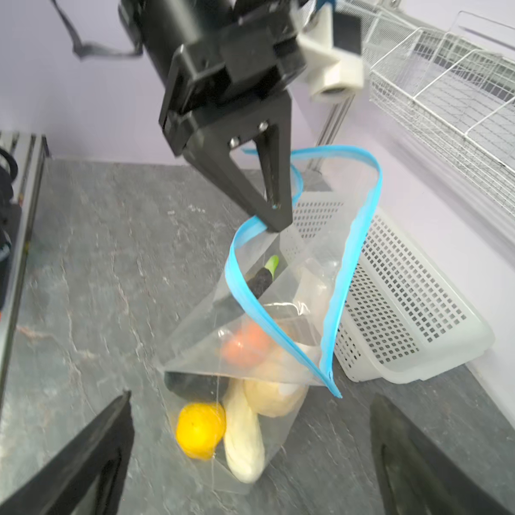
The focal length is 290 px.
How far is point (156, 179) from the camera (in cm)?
64.9
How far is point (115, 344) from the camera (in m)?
0.388
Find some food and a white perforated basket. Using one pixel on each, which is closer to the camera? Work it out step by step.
Food: at (201, 422), depth: about 31.1 cm
White perforated basket: at (413, 329), depth: about 54.6 cm
Compare the depths: 31.1 < 54.6
Closer: food
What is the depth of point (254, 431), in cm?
31.3
